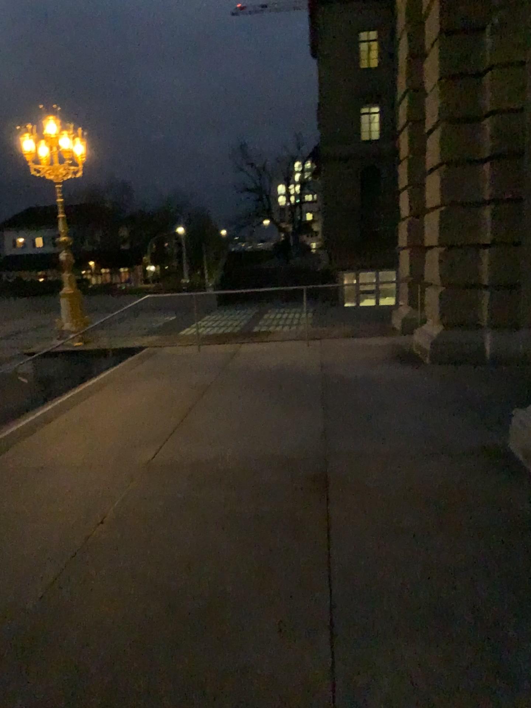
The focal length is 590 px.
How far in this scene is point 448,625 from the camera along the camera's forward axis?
241 cm

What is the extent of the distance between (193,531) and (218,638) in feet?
3.17

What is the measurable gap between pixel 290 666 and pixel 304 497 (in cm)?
149

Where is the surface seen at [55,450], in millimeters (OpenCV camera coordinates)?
(-1707, 854, 4816)

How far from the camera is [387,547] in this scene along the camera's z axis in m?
3.02

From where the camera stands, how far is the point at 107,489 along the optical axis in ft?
13.0

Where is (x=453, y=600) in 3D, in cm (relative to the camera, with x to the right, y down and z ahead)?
(82, 110, 256)

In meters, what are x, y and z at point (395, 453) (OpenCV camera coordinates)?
(0.96, 0.79, 4.33)

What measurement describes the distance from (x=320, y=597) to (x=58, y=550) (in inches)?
57.9

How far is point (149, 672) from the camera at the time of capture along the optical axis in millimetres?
2230

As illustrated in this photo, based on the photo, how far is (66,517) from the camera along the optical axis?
141 inches

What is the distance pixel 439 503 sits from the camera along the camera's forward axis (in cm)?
349

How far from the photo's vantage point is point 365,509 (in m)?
3.48

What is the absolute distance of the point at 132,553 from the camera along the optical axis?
3.11m

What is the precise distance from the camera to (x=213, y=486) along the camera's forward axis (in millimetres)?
3920

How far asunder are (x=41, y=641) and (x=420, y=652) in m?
1.53
